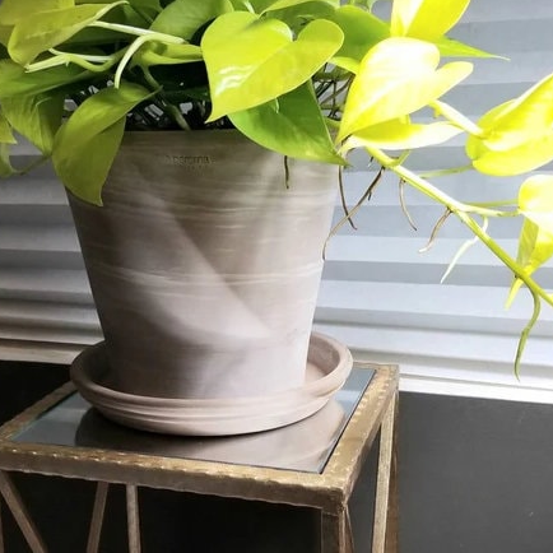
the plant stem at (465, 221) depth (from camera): 34.9 inches
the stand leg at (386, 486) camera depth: 41.5 inches
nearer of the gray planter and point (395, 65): point (395, 65)
